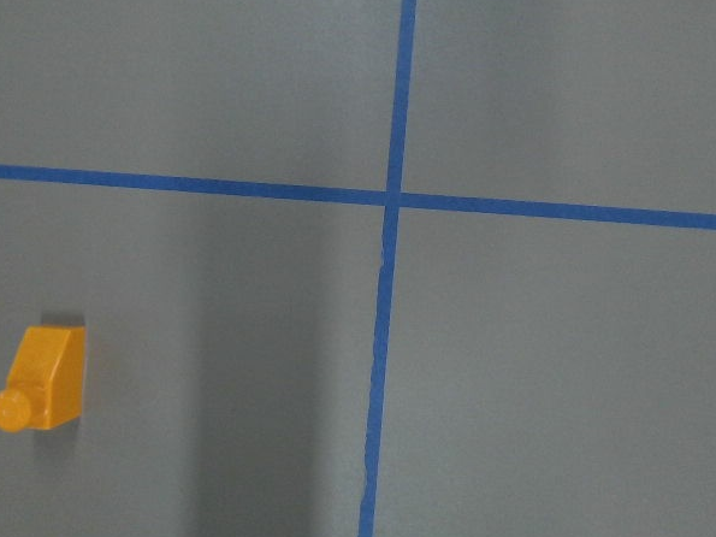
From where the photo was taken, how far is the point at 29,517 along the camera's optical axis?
393 millimetres

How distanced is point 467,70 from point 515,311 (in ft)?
0.54

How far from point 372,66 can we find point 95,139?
20.0 centimetres

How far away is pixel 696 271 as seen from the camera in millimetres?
367

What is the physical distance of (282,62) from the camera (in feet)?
1.25

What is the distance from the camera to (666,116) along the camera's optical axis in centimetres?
36.7

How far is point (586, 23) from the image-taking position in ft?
1.21

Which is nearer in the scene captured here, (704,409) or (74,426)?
(704,409)

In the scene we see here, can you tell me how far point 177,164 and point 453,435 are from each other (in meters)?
0.27

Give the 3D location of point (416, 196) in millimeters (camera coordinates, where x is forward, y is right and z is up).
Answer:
(376, 40, 49)

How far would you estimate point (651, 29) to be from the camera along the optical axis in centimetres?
36.7

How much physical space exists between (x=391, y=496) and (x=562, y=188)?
23.7 centimetres

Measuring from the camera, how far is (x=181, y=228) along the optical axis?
1.266ft

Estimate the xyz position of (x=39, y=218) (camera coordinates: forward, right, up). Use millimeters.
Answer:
(392, -226, 35)

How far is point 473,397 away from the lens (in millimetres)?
375

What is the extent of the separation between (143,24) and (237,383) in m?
0.26

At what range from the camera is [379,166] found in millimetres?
378

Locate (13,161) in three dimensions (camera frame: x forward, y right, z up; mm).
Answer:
(392, -245, 76)

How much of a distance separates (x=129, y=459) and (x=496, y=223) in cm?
30.1
